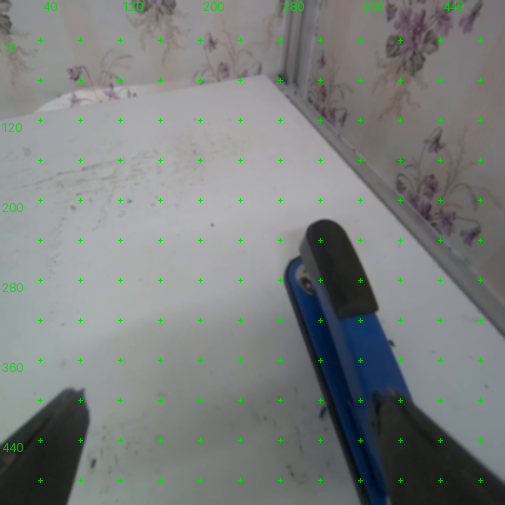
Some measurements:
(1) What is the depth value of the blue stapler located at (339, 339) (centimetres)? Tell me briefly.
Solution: About 18.1cm from the camera.
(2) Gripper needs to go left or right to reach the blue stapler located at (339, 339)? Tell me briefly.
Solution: Pretty sure it's right.
